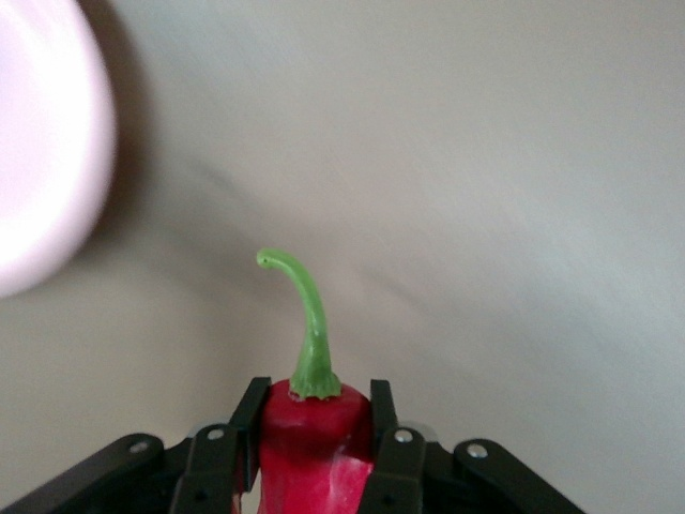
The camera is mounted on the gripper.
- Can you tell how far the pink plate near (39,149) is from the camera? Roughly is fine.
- 20 cm
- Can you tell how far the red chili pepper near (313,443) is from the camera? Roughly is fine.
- 12 cm
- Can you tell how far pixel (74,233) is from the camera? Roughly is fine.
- 21 cm
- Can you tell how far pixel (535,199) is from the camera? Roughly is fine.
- 22 cm
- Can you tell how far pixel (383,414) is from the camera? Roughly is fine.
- 13 cm
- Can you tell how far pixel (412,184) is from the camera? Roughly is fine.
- 22 cm
